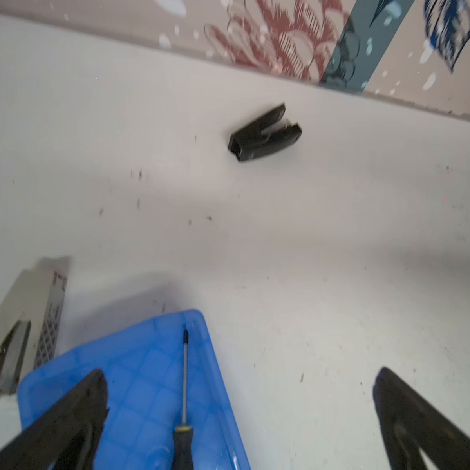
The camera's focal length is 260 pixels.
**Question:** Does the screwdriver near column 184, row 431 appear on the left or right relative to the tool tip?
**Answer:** left

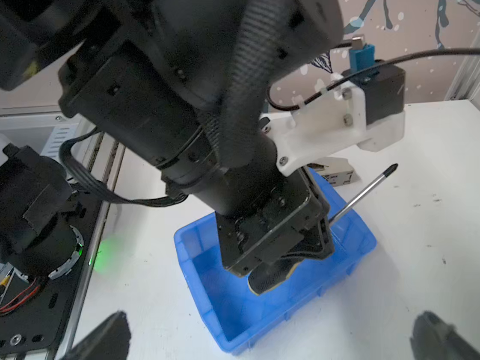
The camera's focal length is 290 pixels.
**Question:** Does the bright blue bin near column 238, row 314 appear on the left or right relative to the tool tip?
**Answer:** left

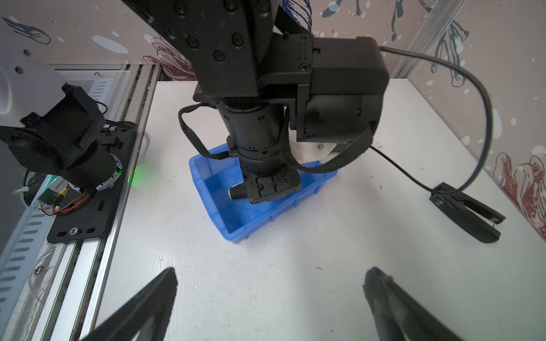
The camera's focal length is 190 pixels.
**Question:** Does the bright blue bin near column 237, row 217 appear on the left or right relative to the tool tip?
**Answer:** left

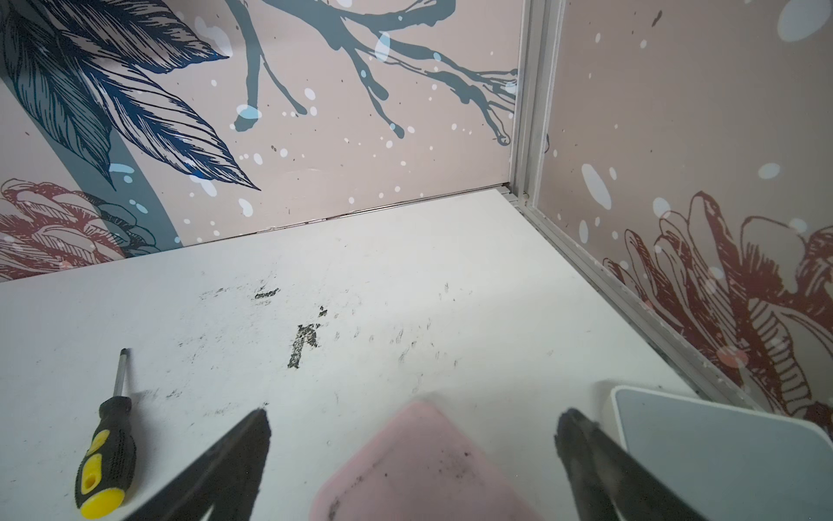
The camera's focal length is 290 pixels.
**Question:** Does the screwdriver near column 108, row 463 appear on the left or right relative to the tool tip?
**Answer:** left

